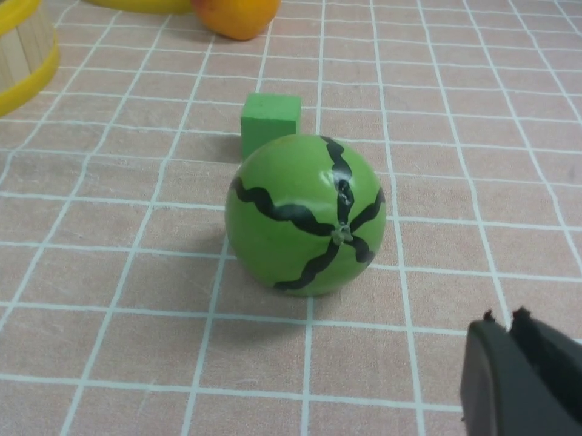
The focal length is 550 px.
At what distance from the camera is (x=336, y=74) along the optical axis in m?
0.46

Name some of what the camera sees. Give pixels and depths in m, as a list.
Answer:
- toy watermelon (306, 215): 0.228 m

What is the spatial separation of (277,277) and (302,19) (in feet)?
1.21

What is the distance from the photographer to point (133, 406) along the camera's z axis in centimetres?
23.4

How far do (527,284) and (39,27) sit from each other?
0.38m

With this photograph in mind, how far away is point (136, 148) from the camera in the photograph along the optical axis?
374mm

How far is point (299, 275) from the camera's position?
24.1 cm

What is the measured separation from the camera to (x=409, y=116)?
1.356ft

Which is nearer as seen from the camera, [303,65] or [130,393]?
[130,393]

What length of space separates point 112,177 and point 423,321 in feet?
0.69

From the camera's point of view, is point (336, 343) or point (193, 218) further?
point (193, 218)

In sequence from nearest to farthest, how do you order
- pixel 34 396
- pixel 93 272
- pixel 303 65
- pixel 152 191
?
pixel 34 396 → pixel 93 272 → pixel 152 191 → pixel 303 65

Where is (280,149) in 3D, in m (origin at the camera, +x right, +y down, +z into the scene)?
(-0.005, -0.030, 0.244)

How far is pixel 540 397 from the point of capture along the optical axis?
8.4cm

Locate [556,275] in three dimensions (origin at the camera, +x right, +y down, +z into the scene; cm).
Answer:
(14.2, 3.1, 29.7)

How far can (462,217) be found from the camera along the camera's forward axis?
329 millimetres

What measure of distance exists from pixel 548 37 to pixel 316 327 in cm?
40.7

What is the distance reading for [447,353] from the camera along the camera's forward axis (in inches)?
10.11
